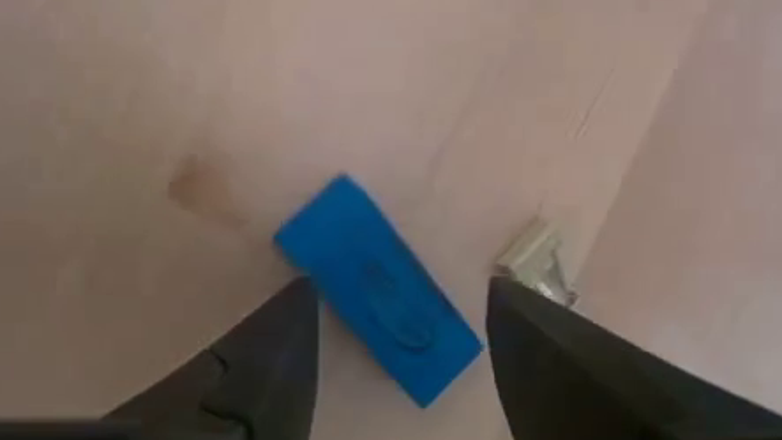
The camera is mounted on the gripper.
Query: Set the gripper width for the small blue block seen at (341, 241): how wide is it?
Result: about 20 mm
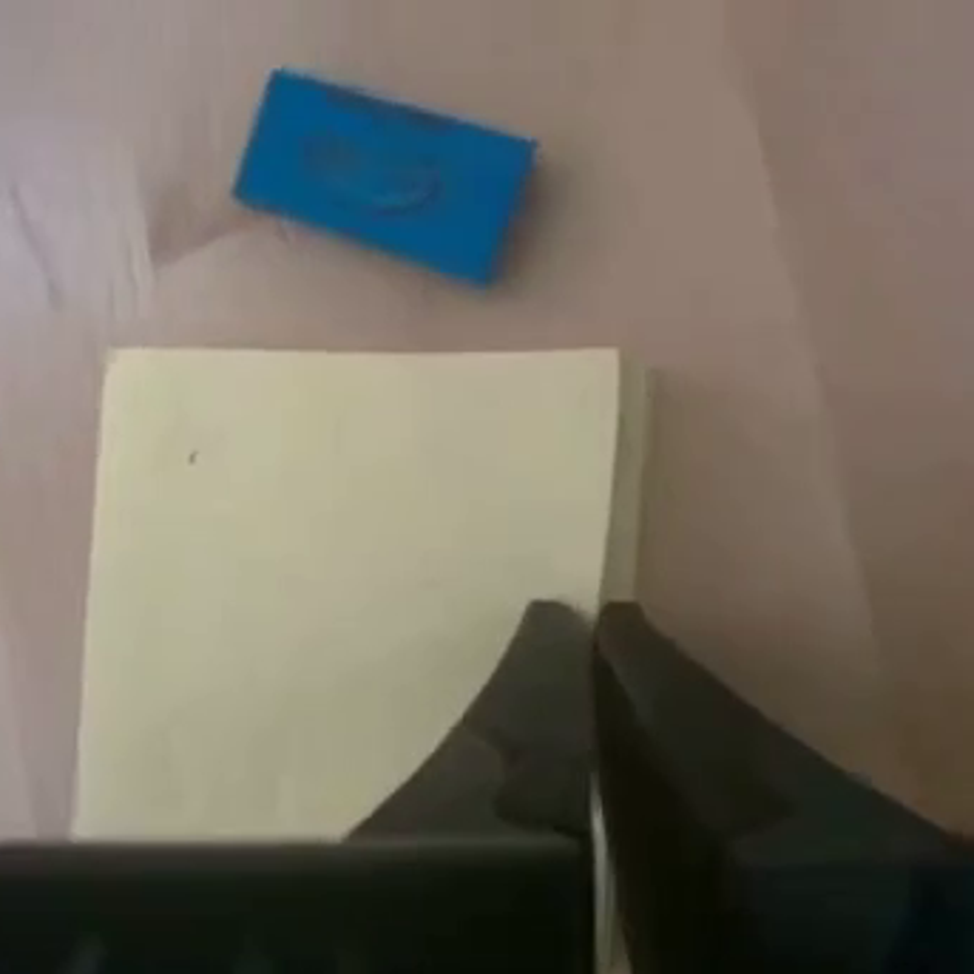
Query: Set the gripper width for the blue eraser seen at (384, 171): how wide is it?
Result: about 16 mm
